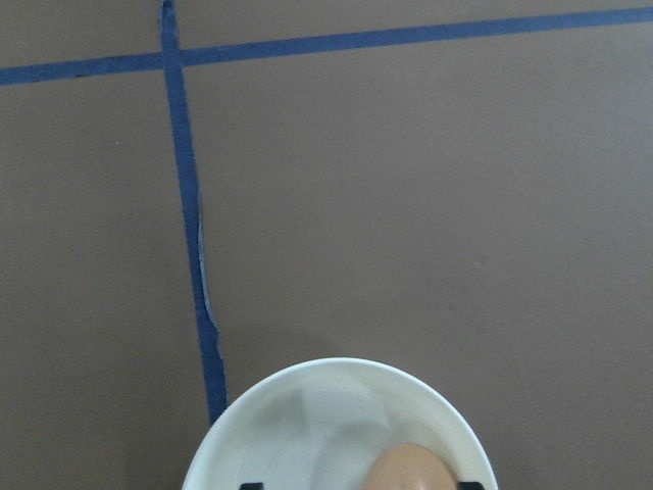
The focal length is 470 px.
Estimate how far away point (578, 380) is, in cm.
24.3
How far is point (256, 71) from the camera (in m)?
0.258
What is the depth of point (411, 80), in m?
0.267
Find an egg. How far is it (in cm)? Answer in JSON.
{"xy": [406, 467], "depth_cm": 20.7}
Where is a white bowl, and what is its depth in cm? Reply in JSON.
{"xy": [309, 429], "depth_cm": 21.8}
